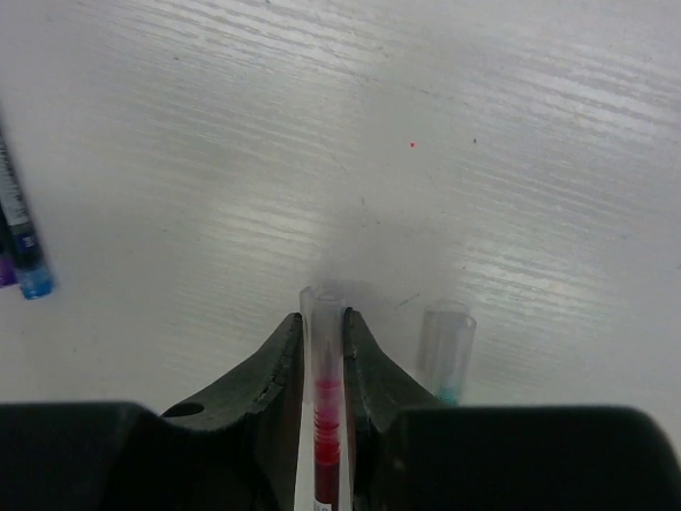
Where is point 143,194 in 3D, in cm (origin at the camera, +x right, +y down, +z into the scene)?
(-6.6, -2.0, 15.3)

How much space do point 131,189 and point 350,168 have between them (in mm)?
74

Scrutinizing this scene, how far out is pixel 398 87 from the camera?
0.436 ft

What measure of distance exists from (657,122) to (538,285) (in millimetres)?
57

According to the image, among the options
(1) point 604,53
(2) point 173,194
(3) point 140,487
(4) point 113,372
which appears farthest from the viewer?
(4) point 113,372

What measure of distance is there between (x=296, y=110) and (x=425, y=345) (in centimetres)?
9.0

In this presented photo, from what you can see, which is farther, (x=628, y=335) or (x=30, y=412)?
(x=628, y=335)

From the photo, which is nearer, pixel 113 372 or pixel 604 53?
pixel 604 53

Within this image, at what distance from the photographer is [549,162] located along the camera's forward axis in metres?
0.135

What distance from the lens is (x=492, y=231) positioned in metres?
0.144

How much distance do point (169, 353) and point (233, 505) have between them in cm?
12.8

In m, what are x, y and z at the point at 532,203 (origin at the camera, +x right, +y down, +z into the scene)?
(0.059, -0.016, 0.140)

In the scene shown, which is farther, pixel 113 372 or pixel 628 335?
pixel 113 372

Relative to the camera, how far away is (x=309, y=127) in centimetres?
13.9

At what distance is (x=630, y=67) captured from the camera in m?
0.125

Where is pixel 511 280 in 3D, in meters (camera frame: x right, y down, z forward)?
(0.056, 0.008, 0.149)

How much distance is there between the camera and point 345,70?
0.133 metres

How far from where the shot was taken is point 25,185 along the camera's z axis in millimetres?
156

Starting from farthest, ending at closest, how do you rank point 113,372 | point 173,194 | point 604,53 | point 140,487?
point 113,372, point 173,194, point 604,53, point 140,487

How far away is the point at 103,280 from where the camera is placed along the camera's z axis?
0.544ft

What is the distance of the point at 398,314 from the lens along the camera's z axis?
0.519 ft

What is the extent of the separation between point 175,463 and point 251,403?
0.126ft

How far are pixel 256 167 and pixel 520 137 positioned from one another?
8.1 centimetres
